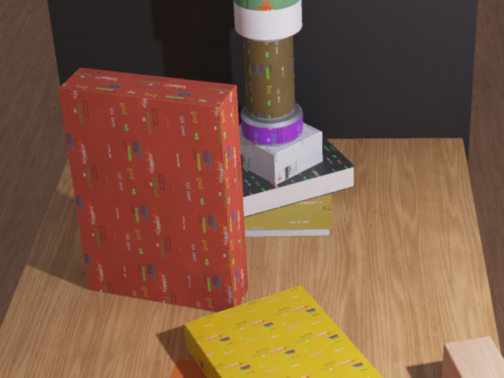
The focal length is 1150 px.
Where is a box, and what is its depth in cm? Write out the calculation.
Position in the image: (157, 187)
Opposite edges: (74, 194), (241, 184)
Size in pixels = √((241 - 74)² + (194 - 184)²) = 167 px
Physical size ≈ 20.4 cm
Depth = focal length × physical size / size in pixels = 1150 × 20.4 / 167 = 140.5 cm
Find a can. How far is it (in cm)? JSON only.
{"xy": [272, 128], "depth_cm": 153.8}
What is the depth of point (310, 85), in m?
1.715
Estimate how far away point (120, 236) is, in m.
1.394
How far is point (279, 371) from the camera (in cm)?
125.8
